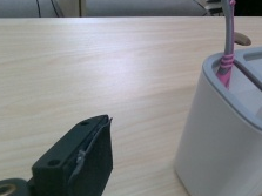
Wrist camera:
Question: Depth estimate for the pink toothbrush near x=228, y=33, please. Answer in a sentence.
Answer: From where the picture was taken, the pink toothbrush near x=228, y=33 is about 0.16 m away.

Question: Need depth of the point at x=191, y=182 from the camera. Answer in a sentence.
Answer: Looking through the camera, the point at x=191, y=182 is about 0.20 m away.

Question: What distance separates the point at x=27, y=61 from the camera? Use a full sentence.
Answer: The distance between the camera and the point at x=27, y=61 comes out to 0.32 m.

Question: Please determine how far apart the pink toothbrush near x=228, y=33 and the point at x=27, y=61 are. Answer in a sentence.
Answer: The actual distance between the pink toothbrush near x=228, y=33 and the point at x=27, y=61 is close to 0.24 m.

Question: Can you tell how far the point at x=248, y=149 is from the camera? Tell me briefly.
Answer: The point at x=248, y=149 sits 0.14 m from the camera.

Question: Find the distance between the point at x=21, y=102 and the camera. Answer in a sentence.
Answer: Looking through the camera, the point at x=21, y=102 is about 0.27 m away.

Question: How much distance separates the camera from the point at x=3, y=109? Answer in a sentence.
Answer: Judging by eye, the point at x=3, y=109 is 0.27 m from the camera.

